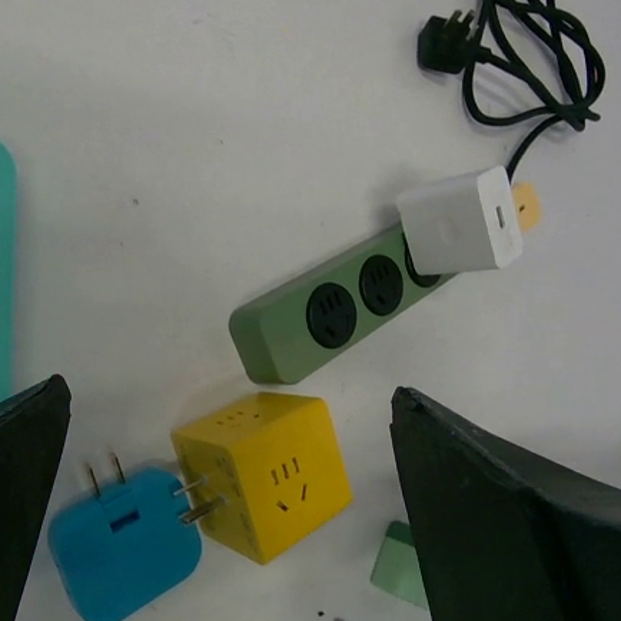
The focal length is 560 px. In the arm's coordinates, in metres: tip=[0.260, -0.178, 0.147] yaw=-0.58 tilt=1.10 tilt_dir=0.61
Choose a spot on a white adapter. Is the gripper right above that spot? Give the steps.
White adapter: pixel (461, 225)
Where the gripper would land: (65, 388)
Error right in the picture: about 0.190 m
Error up in the picture: about 0.093 m
Picture right, in the arm's axes = (cos(yaw), sin(yaw)) = (cos(-0.58), sin(-0.58)) = (0.836, -0.548)
Picture up, in the arm's axes = (-sin(yaw), cos(yaw)) = (0.548, 0.836)
Move = error right * picture right + error up * picture up = 0.190 * (0.836, -0.548) + 0.093 * (0.548, 0.836) = (0.210, -0.026) m
Goal = tip + move = (0.260, -0.178) + (0.210, -0.026) = (0.470, -0.204) m
Distance to move = sqrt(0.210^2 + (-0.026)^2) = 0.212 m
Lined up (within 0.02 m)? 0.212 >= 0.02, so no
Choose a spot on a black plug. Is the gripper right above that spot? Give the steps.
Black plug: pixel (445, 39)
Where the gripper would land: (65, 388)
Error right in the picture: about 0.243 m
Error up in the picture: about 0.246 m
Picture right, in the arm's axes = (cos(yaw), sin(yaw)) = (cos(-0.58), sin(-0.58)) = (0.836, -0.548)
Picture up, in the arm's axes = (-sin(yaw), cos(yaw)) = (0.548, 0.836)
Move = error right * picture right + error up * picture up = 0.243 * (0.836, -0.548) + 0.246 * (0.548, 0.836) = (0.338, 0.072) m
Goal = tip + move = (0.260, -0.178) + (0.338, 0.072) = (0.598, -0.106) m
Distance to move = sqrt(0.338^2 + 0.072^2) = 0.346 m
Lined up (within 0.02 m)? 0.346 >= 0.02, so no
